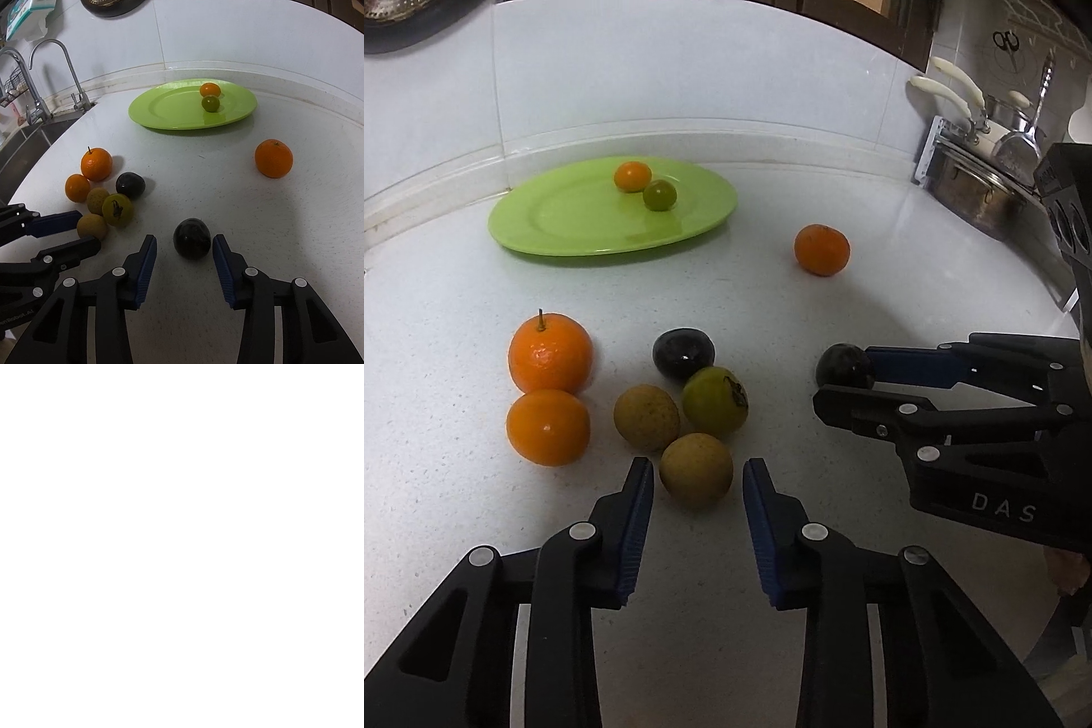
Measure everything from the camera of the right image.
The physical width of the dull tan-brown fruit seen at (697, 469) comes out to 3 centimeters.
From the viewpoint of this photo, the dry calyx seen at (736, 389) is 13 centimeters away.
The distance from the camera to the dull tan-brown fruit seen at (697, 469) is 12 centimeters.
